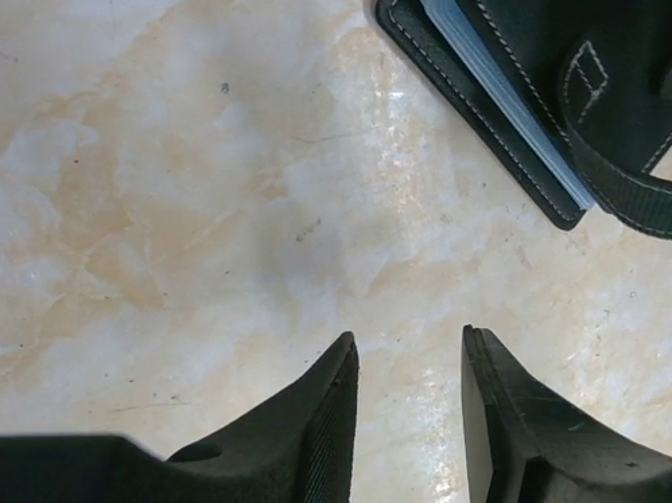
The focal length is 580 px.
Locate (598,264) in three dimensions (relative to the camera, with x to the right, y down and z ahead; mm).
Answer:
(102, 5, 214)

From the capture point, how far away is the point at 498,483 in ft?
0.281

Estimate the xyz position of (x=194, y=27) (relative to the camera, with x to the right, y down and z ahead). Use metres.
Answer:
(-0.032, -0.052, 0.143)

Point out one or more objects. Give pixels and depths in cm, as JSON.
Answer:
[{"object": "card holder", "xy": [573, 38], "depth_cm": 15.4}]

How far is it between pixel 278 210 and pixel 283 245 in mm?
11

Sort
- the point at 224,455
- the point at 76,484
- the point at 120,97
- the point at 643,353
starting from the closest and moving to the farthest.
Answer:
the point at 76,484 < the point at 224,455 < the point at 120,97 < the point at 643,353

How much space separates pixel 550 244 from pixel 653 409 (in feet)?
0.412

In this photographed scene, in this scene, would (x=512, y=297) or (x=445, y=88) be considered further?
(x=512, y=297)

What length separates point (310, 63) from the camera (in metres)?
0.154

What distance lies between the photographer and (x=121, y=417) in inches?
6.79

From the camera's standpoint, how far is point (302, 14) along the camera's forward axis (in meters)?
0.149

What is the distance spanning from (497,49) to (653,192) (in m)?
0.055

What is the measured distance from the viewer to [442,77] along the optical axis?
6.23 inches

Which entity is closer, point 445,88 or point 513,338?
point 445,88

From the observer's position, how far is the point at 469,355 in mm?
125

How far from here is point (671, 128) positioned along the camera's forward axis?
181mm

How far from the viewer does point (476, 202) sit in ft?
0.607

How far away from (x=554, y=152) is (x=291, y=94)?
82mm
